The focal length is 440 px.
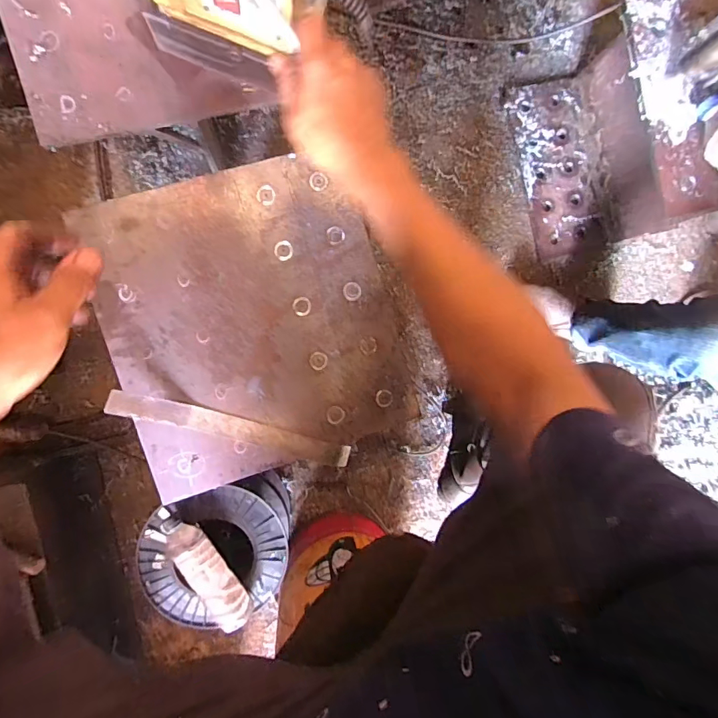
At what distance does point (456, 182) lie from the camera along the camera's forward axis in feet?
3.45

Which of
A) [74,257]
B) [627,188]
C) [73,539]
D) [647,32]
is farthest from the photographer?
[627,188]

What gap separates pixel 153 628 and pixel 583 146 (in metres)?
1.56

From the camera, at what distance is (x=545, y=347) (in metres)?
0.33

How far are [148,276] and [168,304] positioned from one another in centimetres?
4.6

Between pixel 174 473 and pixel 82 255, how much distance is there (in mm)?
383

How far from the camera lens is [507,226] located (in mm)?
1092

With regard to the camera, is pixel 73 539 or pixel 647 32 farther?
pixel 73 539

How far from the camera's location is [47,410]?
3.092 ft

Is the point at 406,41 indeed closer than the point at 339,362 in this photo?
No

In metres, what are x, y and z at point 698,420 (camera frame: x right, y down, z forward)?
(0.869, 0.157, 1.132)

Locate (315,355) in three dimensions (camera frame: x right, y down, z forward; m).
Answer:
(-0.063, -0.005, 0.632)

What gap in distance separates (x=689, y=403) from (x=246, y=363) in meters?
1.13

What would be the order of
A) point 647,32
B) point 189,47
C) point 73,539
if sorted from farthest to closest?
point 73,539 > point 647,32 > point 189,47

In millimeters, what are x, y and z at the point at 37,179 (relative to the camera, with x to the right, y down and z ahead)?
(-686, -383, 942)

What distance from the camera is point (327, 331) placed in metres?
0.63

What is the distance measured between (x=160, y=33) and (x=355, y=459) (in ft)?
2.81

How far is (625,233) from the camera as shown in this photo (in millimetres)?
1114

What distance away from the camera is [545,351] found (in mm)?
330

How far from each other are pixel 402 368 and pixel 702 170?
574 mm

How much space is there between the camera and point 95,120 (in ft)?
1.90

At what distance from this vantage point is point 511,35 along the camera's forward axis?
3.491 feet

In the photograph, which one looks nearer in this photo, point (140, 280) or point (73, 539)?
point (140, 280)
